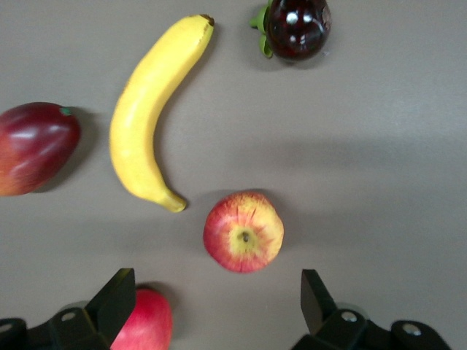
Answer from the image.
Prompt: Approaching the red-and-yellow streaked apple @ column 243, row 232 to sweep it over to the yellow banana @ column 148, row 111: come at it from the left or right, in camera terms?
Response: Right.

Prompt: Is the statement 'the yellow banana @ column 148, row 111 is to the right of the gripper, as the camera sees it' false or true?
Response: False.

